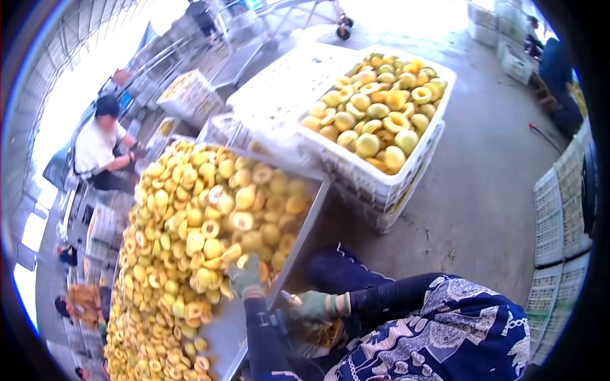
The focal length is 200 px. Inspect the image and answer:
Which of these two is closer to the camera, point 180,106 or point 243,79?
point 180,106

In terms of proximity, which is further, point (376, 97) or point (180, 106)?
point (180, 106)

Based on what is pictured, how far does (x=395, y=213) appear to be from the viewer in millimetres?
600

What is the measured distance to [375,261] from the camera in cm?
78.9

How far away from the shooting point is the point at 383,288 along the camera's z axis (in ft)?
1.08

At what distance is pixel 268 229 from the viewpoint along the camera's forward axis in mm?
536

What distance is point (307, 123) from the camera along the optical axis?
519mm

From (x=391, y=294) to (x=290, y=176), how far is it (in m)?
0.45

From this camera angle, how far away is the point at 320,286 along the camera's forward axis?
0.45 meters

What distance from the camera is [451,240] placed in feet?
2.27

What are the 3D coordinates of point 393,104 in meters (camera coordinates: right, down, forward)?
(0.259, -0.232, 0.456)

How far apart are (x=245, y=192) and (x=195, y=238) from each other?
8.46 inches

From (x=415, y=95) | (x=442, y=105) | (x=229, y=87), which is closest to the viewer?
(x=442, y=105)

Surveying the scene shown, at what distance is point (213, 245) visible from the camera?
55.1cm

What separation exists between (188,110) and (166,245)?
1.23m

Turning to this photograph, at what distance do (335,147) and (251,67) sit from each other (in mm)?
1892

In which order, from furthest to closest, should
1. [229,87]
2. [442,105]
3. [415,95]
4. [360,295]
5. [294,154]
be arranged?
[229,87] → [294,154] → [415,95] → [442,105] → [360,295]

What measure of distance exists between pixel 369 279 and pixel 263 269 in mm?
282

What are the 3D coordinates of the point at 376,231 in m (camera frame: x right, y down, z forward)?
(0.355, 0.197, 0.836)

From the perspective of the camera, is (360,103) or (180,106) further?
(180,106)

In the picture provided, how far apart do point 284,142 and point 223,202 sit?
28.7 cm

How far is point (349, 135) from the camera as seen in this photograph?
452mm

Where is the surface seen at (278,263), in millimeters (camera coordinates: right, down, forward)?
(-57, 209, 517)
